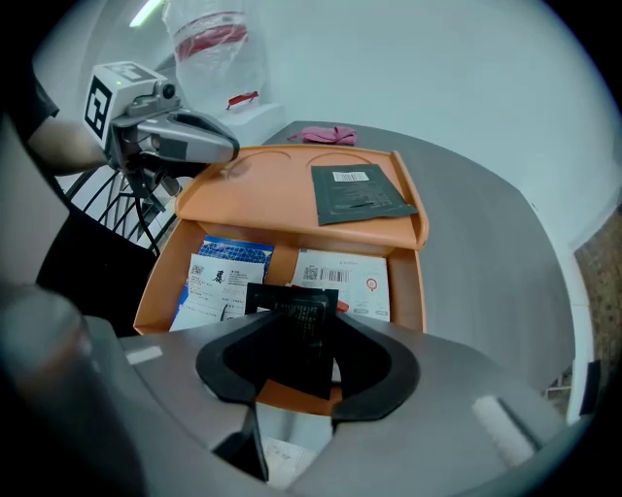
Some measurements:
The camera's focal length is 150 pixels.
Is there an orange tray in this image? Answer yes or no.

Yes.

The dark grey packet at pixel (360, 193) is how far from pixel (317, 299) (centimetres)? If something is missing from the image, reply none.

Roughly 9.6 cm in a straight line.

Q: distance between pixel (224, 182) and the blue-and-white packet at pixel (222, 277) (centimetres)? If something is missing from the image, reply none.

I'd say 10.6 cm.

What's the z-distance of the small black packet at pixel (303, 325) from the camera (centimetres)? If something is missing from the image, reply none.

I'd say 9.8 cm.

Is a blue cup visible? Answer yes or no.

No.

